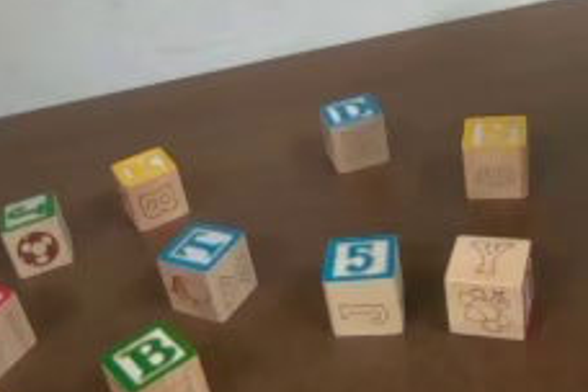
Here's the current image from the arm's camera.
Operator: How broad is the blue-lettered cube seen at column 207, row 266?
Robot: 1.6 inches.
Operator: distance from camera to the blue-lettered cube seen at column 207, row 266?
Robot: 14.4 inches.
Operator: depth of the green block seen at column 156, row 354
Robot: 12.8 inches.
